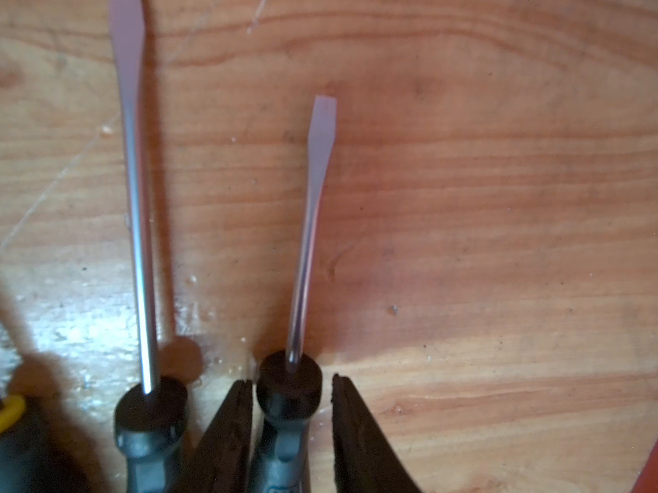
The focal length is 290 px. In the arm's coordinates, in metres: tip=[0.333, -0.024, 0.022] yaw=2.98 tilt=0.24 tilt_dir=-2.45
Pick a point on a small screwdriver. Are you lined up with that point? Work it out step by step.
Small screwdriver: at (6, 460)
Spot straight below the gripper: (294, 397)
Error right in the picture ≈ -0.080 m
Error up in the picture ≈ -0.003 m
Picture right, in the arm's axes = (cos(yaw), sin(yaw)) = (cos(2.98), sin(2.98)) = (-0.987, 0.161)
Picture up, in the arm's axes = (-sin(yaw), cos(yaw)) = (-0.161, -0.987)
Move = error right × picture right + error up × picture up = -0.080 × (-0.987, 0.161) + (-0.003) × (-0.161, -0.987) = (0.079, -0.010) m
Goal = tip + move = (0.333, -0.024) + (0.079, -0.010) = (0.412, -0.034) m
Distance to move = √(0.079² + (-0.010)²) = 0.080 m
Lined up (within 0.02 m)? 0.080 ≥ 0.02, so no
